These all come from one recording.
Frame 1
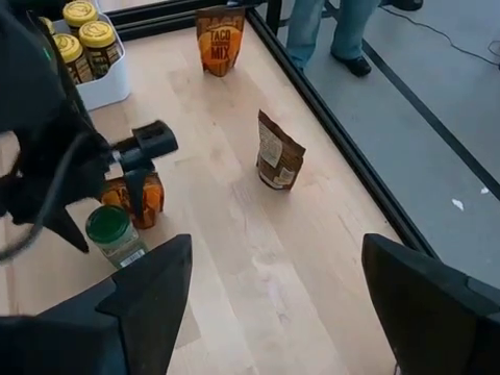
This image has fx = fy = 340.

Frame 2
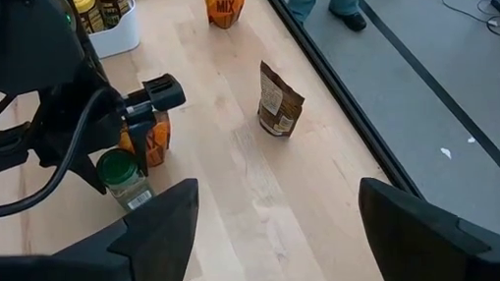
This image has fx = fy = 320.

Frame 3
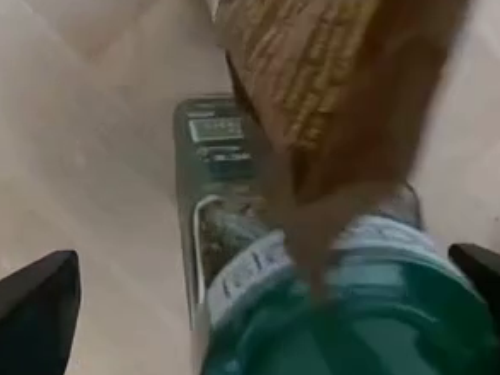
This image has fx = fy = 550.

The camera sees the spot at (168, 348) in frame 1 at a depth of 0.08 metres.
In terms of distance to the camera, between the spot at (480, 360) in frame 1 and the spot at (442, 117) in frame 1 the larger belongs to the spot at (442, 117) in frame 1.
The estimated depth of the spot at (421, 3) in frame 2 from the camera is 2.09 metres.
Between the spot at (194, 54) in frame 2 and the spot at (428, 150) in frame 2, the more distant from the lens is the spot at (428, 150) in frame 2.
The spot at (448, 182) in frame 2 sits 1.43 metres from the camera.
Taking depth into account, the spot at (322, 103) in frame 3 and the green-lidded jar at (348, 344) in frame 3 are 0.03 metres apart.
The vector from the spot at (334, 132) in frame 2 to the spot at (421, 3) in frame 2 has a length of 2.07 metres.
